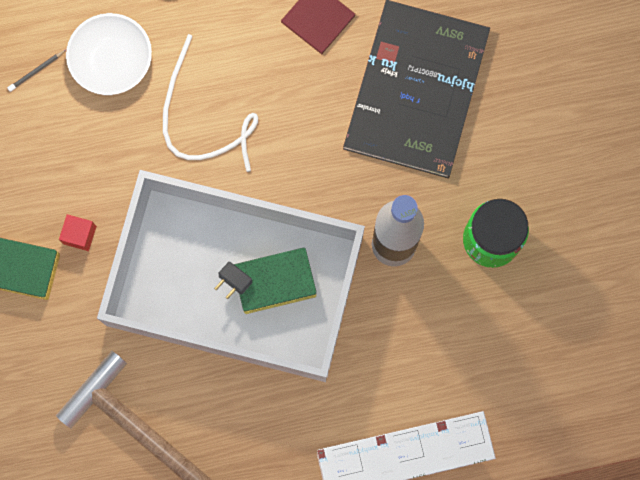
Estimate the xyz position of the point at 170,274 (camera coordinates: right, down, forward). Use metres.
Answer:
(-0.199, 0.046, 1.787)

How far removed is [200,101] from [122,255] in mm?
254

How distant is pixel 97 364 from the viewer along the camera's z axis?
5.797 ft

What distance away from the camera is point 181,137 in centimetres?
182.5

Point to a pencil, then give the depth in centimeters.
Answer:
[35, 71], 183.6 centimeters

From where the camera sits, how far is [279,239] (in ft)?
5.891

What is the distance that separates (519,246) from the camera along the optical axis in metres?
1.702

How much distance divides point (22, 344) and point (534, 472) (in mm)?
690

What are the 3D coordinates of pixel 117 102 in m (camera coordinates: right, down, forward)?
(-0.277, -0.188, 1.835)

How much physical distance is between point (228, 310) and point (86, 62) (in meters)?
0.395

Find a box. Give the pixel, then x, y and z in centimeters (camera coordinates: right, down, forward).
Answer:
(410, 451), at (9.9, 23.2, 147.3)

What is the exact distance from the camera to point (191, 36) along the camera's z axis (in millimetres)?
1847

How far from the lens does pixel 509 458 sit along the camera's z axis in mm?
1744

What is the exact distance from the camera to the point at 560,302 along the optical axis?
5.848 feet

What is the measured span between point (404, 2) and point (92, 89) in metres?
0.445

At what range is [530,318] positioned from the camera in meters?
1.778
